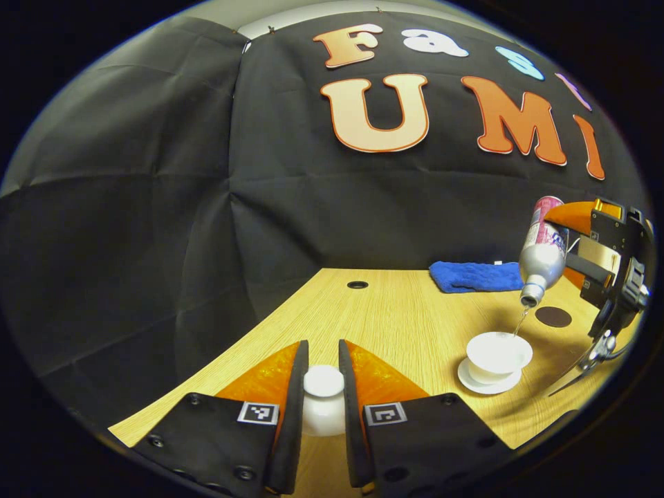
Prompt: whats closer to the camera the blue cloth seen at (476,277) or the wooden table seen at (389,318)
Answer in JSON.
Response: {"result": "wooden table"}

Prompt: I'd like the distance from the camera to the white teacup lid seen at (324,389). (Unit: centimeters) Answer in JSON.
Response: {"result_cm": 8.6}

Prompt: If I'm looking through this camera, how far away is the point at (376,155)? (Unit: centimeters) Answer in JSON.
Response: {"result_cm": 56.8}

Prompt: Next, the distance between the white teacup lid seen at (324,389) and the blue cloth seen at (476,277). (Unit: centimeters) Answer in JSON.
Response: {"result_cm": 54.9}

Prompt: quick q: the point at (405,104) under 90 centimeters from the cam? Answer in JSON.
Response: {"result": true}

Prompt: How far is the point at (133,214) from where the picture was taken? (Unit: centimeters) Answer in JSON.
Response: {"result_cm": 30.9}

